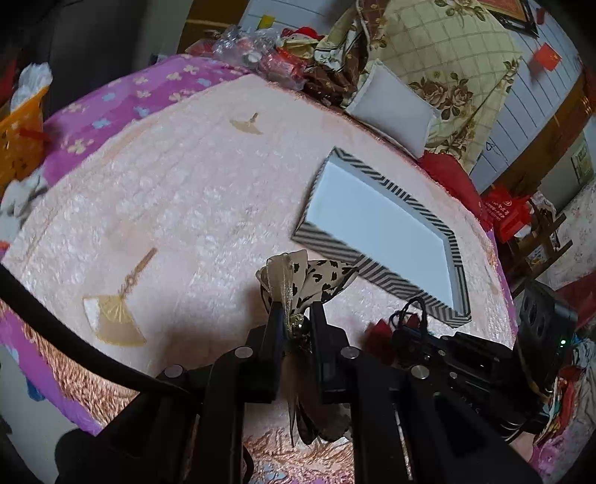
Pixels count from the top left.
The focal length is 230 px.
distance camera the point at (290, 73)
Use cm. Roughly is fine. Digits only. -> 67
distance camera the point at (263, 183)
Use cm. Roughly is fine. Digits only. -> 31
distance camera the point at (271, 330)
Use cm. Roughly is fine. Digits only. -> 9
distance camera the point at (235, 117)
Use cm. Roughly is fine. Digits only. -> 38
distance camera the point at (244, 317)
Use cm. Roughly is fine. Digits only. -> 20
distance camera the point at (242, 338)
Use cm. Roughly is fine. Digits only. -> 19
